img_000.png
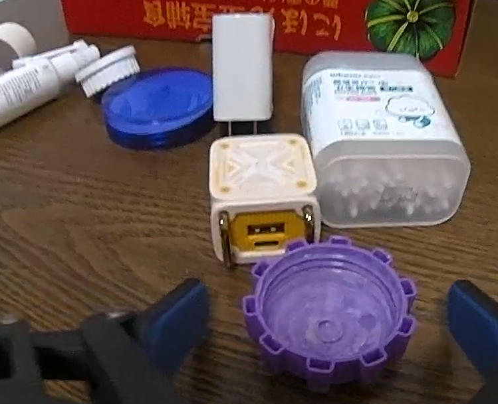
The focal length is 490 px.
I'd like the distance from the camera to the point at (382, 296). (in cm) 14.1 centimeters.
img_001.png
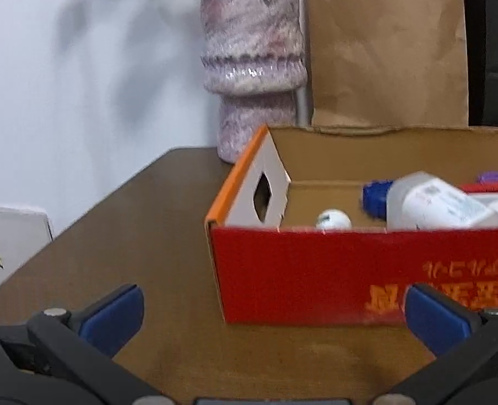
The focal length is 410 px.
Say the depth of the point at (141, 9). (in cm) 59.0 centimeters.
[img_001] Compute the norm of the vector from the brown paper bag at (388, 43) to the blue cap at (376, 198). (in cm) 22.4 centimeters.
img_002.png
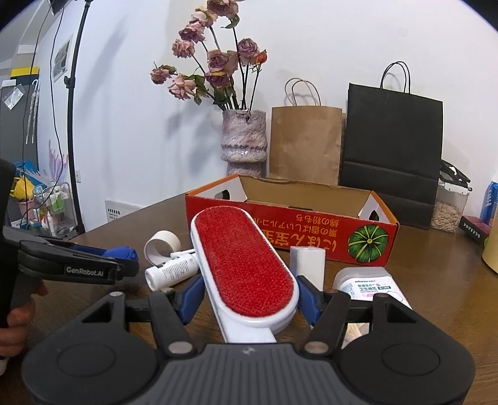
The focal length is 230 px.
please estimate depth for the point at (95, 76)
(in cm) 92.0 centimeters.
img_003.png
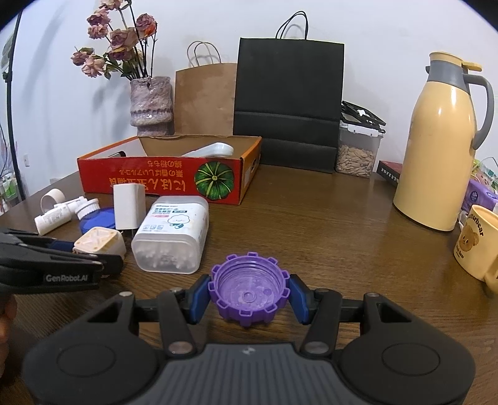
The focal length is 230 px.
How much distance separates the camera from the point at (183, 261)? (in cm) 19.8 centimeters.
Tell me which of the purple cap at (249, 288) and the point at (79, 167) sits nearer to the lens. The purple cap at (249, 288).
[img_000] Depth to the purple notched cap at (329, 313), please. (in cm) 14.2 centimeters.
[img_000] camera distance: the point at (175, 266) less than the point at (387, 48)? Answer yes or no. Yes.
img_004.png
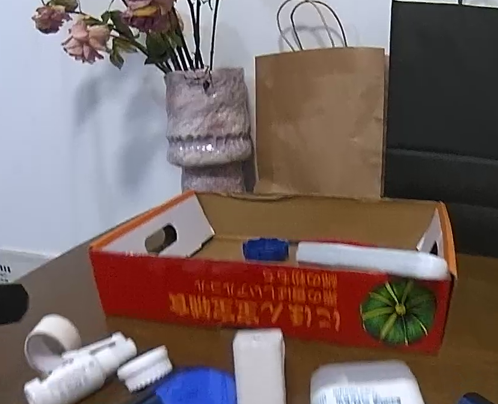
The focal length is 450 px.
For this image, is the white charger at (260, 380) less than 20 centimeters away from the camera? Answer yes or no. No.
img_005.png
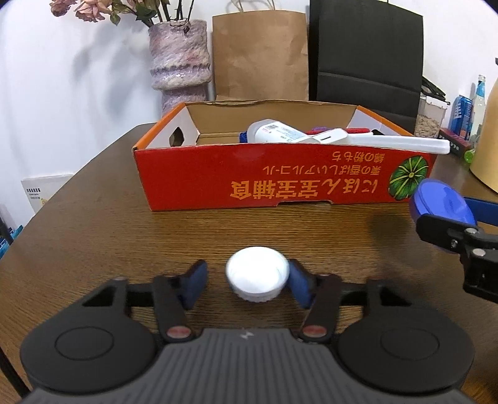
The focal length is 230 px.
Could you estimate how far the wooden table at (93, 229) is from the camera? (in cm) 20.8 centimeters.
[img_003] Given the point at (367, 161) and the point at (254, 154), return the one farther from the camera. The point at (367, 161).
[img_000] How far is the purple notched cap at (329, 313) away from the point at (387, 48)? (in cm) 23.0 centimeters.
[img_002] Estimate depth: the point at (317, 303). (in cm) 9.5 centimeters.
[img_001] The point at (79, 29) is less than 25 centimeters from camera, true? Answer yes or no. No.
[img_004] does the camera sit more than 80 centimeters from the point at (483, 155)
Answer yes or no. No.
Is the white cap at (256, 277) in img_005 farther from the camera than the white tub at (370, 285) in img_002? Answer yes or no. No.
